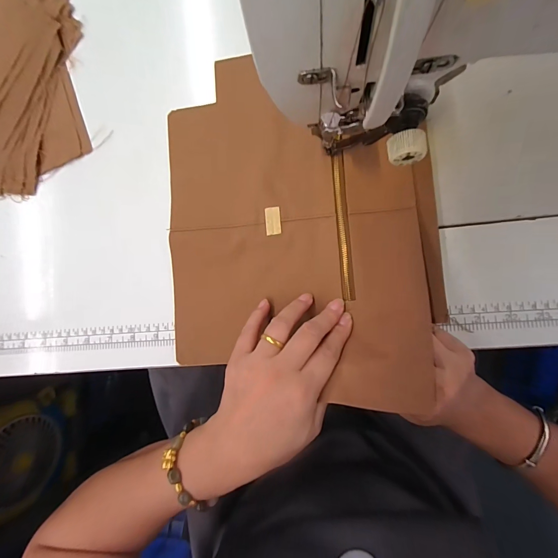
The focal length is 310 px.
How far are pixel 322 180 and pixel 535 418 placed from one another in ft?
0.95

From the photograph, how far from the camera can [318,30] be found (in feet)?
0.42

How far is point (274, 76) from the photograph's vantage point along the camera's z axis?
0.15 m

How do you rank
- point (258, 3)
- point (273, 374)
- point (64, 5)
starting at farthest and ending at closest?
1. point (64, 5)
2. point (273, 374)
3. point (258, 3)

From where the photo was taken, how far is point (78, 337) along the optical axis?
0.32 metres

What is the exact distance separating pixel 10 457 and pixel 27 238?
582 millimetres

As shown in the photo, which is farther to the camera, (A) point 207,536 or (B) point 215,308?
(A) point 207,536

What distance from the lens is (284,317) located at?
0.856ft

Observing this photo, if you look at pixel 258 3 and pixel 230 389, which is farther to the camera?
pixel 230 389

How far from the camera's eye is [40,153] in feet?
1.11

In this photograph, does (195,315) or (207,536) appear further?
(207,536)

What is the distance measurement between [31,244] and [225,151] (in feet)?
0.82

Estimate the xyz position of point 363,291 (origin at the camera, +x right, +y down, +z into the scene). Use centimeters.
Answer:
(7.7, 1.2, 28.1)

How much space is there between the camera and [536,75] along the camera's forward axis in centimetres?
28.0

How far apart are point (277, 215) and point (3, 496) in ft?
2.67

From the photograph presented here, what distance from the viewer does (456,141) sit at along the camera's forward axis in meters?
0.29

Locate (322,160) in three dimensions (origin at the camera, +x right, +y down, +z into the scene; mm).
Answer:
(43, -117, 303)

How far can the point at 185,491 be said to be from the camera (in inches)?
9.69

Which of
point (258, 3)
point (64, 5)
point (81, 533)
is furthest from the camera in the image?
point (64, 5)

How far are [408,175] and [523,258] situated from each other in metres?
0.12

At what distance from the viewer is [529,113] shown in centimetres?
28.0

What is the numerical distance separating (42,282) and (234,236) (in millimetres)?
247

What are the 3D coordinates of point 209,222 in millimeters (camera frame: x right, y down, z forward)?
(-69, -56, 306)
